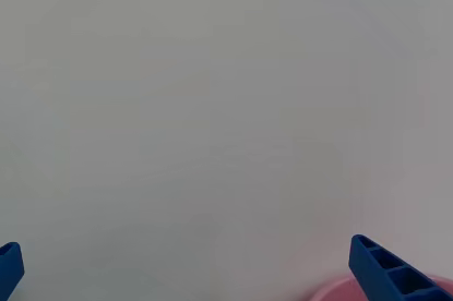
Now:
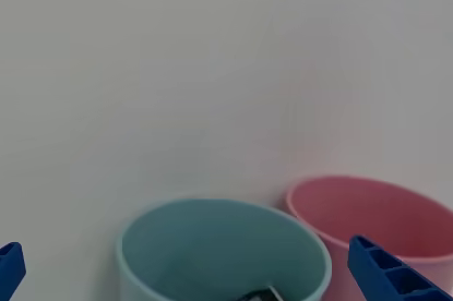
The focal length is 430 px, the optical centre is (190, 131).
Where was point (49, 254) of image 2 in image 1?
out of view
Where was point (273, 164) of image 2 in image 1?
[273, 269]
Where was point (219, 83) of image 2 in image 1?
[169, 151]
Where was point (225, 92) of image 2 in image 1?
[181, 165]
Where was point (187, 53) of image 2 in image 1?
[92, 101]
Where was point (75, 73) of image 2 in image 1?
out of view
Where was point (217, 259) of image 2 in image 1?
out of view
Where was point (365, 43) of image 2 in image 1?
[435, 55]
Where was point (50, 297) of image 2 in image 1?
out of view
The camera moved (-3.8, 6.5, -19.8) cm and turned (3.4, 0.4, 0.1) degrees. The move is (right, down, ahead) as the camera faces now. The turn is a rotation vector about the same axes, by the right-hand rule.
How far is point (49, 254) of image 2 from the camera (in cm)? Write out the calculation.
In image 1: out of view, so can't triangulate
Depth ≈ 36.1 cm
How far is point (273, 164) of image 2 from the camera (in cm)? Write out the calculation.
In image 1: (273, 269)
Lens distortion: small
With the camera's turn undone = (273, 269) rotated by (-3.4, -0.4, -0.1) degrees = (272, 297)
Shift in y = 297 - 164 = 133 px
Pixels from centre = 297 - 131 = 166 px
Depth = (focal length · move down - pixels from centre · move ahead) / shift = (430 · 6.5 - 166 · (-19.8)) / 133 = (2795 - (-3286.8)) / 133 = 6081.8 / 133 = 45.7 cm
